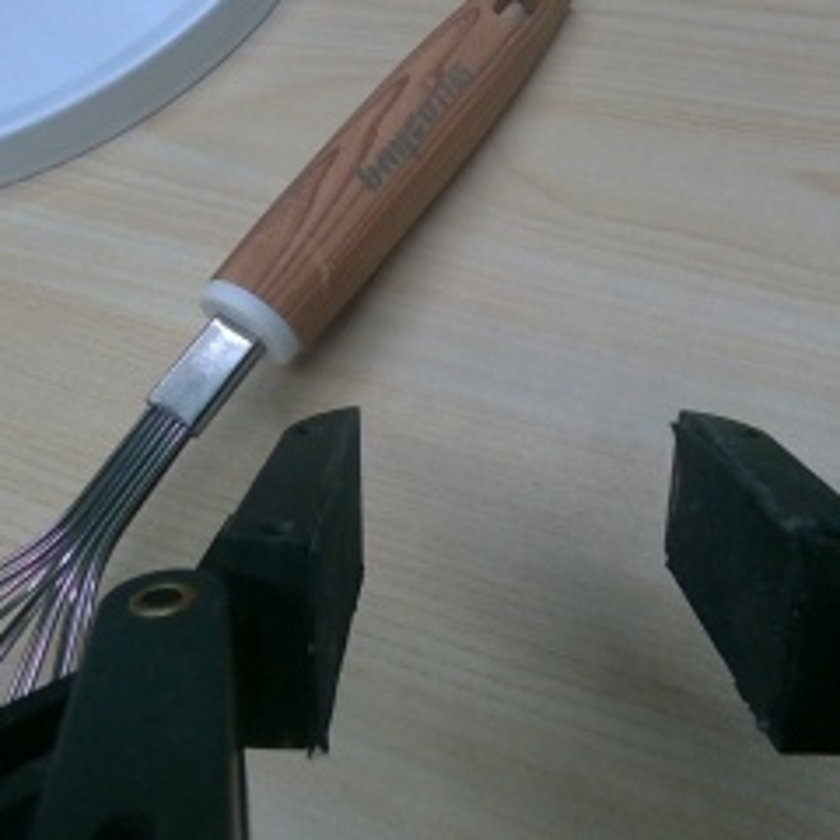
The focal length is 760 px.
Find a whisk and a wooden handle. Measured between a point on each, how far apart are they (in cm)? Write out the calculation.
Whisk: pixel (22, 607), depth ~ 12.3 cm
Wooden handle: pixel (344, 211), depth ~ 14.1 cm
Difference across the image ~ 8.5 cm
Depth difference = 14.1 - 12.3 = 1.8 cm
Distance = sqrt(difference across the image**2 + depth difference**2) = sqrt(8.5**2 + 1.8**2) = 8.7 cm
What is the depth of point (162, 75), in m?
0.188
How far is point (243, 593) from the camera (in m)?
0.069
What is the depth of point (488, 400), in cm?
14.4
